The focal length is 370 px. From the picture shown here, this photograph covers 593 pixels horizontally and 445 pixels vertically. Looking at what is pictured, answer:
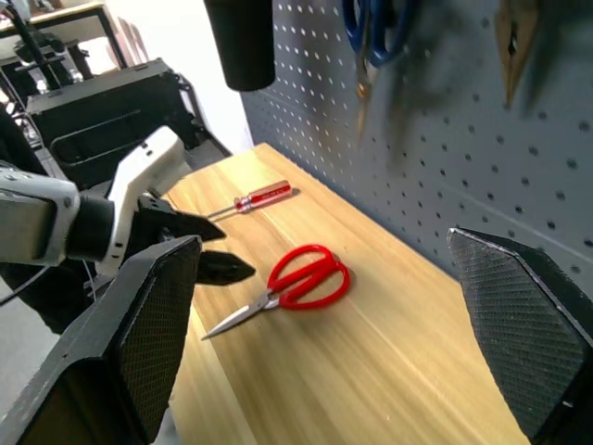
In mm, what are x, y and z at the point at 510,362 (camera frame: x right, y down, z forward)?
(46, 30, 76)

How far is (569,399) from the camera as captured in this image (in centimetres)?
6.2

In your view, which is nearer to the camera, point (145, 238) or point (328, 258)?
point (145, 238)

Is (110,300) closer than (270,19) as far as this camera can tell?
Yes

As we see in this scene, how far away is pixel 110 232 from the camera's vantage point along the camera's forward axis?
281 millimetres

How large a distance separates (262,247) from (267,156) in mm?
248

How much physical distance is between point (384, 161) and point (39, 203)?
13.47 inches

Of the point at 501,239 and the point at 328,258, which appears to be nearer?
the point at 501,239

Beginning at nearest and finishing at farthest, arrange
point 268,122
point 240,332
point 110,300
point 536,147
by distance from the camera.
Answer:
point 110,300 < point 536,147 < point 240,332 < point 268,122

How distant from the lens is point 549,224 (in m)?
0.277

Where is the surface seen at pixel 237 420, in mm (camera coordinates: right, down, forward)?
(-46, 173, 311)

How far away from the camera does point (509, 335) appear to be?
7.6 cm

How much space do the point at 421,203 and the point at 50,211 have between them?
1.159 ft

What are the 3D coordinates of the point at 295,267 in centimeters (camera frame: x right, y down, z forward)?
(0.4, 5.7, 43.5)

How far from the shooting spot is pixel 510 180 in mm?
285

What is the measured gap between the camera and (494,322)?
82 millimetres

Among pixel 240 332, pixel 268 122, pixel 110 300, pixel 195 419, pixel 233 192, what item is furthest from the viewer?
pixel 268 122

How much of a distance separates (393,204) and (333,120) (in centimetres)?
13.9

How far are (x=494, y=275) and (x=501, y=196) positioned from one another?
10.12 inches

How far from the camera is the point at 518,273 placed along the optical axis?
0.240ft

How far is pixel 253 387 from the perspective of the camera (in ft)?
1.085

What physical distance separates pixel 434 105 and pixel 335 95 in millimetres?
164

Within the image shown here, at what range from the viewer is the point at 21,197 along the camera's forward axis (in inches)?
9.66
